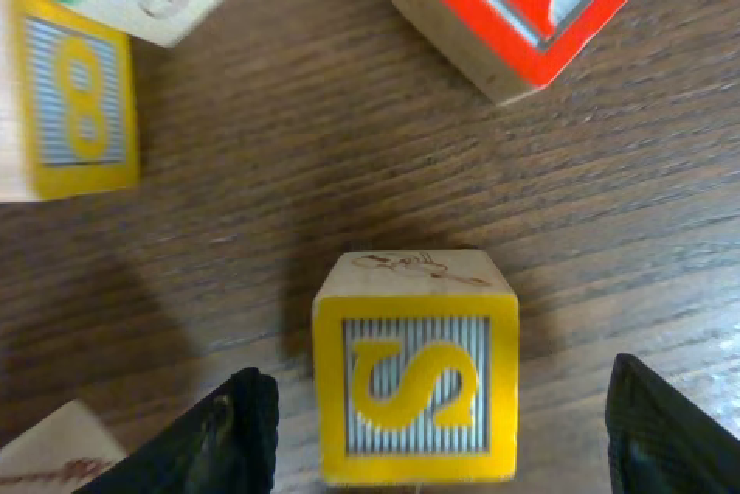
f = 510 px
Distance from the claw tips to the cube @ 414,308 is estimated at 0.029 m.
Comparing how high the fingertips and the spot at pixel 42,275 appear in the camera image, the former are lower.
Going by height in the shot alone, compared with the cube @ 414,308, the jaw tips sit lower.
